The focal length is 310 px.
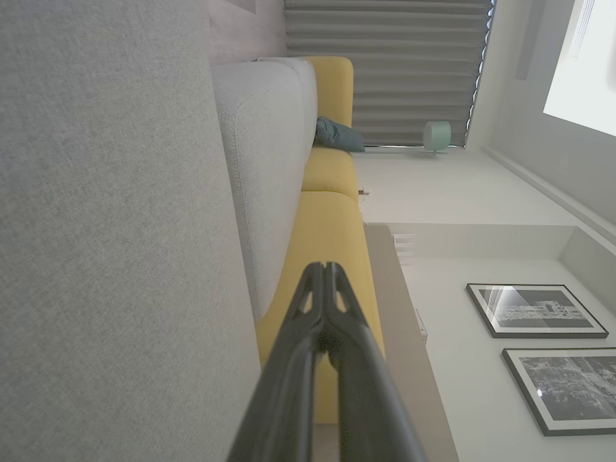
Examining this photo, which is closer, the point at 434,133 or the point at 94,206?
the point at 94,206

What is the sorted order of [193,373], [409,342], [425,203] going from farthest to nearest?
1. [425,203]
2. [409,342]
3. [193,373]

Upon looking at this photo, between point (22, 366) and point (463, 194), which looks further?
point (463, 194)

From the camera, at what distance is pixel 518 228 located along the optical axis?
203.4 cm

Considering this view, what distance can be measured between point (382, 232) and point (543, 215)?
122.2 centimetres

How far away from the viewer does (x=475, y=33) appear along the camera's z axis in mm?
3164

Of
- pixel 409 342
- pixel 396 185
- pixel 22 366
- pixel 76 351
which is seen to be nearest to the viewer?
pixel 22 366

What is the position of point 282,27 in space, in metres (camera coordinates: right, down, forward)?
(-0.239, -1.943, 3.047)

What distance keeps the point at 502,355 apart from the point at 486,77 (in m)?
3.119

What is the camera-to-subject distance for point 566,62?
7.734 feet

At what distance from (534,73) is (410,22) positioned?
1293 mm

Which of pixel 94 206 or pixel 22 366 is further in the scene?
pixel 94 206

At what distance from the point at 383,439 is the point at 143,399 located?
0.220 meters

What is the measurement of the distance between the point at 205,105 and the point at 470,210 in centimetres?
227.2

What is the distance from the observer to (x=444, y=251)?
2143 mm

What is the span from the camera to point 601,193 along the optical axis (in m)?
2.040

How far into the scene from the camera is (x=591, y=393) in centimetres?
122.6

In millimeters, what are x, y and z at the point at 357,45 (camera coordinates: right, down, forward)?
(521, -1938, 3312)

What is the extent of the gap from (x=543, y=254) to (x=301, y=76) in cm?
200.3

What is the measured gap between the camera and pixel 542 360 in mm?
1388

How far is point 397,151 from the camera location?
3595 millimetres

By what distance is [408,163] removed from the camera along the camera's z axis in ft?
10.400

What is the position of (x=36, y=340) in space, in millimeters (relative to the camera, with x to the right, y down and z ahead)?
(-124, 50, 141)
